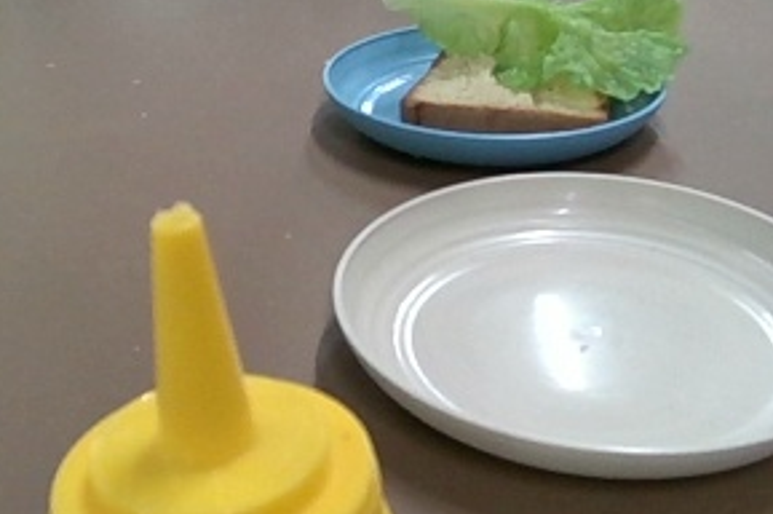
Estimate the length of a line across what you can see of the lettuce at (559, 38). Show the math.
Actual size: about 14.4 cm
Endpoints: (425, 35), (682, 41)
Size in pixels = sqrt((682 - 425)^2 + (41 - 35)^2) = 257 px
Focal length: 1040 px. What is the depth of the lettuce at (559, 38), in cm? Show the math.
Depth = focal length * actual size / size in pixels = 1040 * 14.4 / 257 = 58.3 cm
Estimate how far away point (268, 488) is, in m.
0.10
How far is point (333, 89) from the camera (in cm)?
58.7
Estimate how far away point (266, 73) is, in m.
0.69
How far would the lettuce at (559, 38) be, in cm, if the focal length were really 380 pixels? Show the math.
Depth = focal length * actual size / size in pixels = 380 * 14.4 / 257 = 21.3 cm
